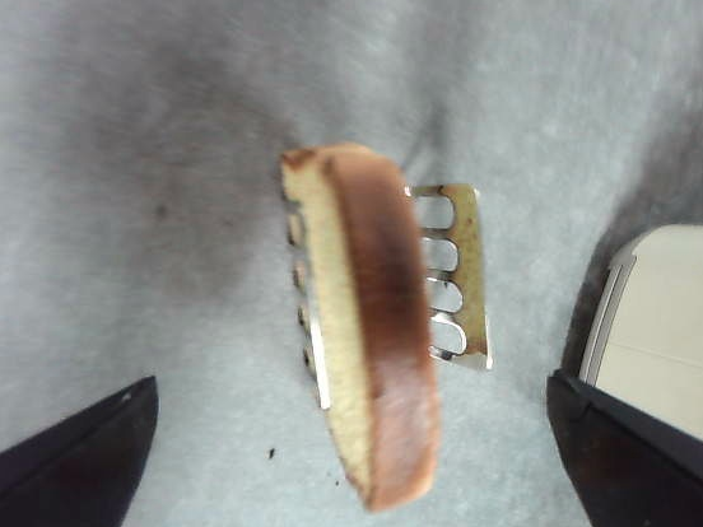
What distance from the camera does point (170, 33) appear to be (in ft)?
0.81

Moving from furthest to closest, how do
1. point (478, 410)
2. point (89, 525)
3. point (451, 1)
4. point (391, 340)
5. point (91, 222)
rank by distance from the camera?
1. point (478, 410)
2. point (451, 1)
3. point (91, 222)
4. point (391, 340)
5. point (89, 525)

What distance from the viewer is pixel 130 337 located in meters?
0.25

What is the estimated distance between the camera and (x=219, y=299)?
0.26 m

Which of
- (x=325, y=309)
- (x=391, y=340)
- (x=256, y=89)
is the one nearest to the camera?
(x=391, y=340)

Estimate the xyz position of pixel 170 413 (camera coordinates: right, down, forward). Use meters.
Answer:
(-0.081, 0.067, 0.258)

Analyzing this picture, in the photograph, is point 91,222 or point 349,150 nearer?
point 349,150

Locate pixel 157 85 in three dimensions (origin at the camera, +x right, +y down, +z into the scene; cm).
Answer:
(-8.1, -7.5, 24.6)

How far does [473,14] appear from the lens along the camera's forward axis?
301 millimetres

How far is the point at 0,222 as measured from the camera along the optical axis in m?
0.23

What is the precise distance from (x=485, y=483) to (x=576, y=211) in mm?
164

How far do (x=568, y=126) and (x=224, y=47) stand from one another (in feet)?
0.63

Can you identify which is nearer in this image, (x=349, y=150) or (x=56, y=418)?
(x=349, y=150)

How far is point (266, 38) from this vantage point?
0.26 metres

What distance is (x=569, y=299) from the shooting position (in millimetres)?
338

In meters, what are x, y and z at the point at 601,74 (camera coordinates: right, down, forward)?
(0.143, -0.108, 0.335)

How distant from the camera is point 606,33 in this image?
13.16 inches

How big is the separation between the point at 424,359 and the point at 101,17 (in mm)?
195

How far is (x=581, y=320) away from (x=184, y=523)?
243 mm

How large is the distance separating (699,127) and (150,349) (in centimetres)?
35.0

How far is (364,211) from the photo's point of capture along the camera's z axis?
0.14 m

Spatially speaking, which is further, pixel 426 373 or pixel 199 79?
pixel 199 79

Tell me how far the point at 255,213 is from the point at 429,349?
0.14 m
